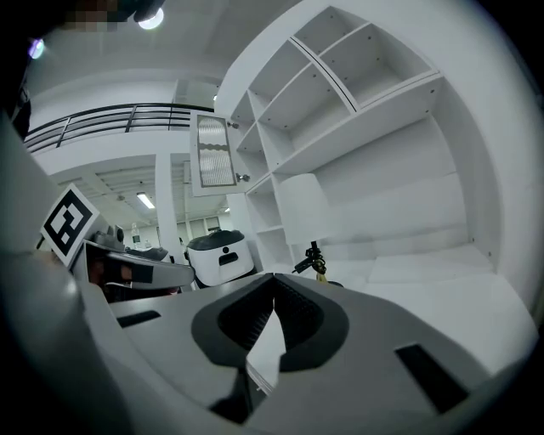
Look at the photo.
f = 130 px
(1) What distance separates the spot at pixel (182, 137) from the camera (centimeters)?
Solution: approximately 154.8 centimeters
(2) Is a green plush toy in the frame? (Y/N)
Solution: N
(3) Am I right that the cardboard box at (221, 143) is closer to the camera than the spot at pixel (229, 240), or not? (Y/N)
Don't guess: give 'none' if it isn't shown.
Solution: none
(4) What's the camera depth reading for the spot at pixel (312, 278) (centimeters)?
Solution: approximately 49.3 centimeters
